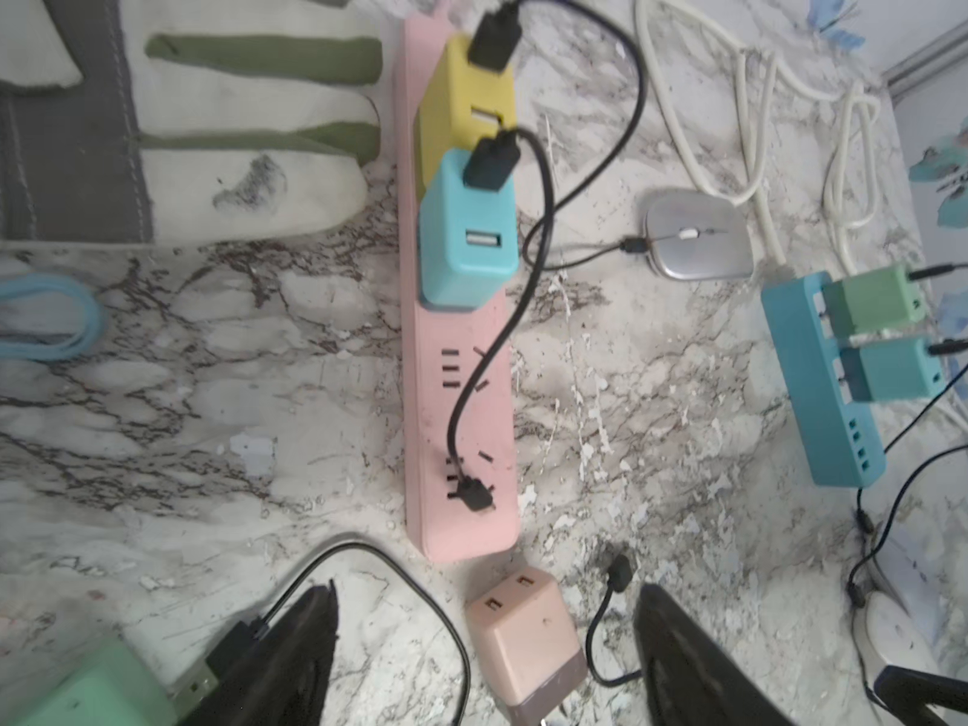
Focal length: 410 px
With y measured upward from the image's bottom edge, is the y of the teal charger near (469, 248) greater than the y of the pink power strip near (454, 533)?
yes
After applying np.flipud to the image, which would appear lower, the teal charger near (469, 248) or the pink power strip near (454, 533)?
the teal charger
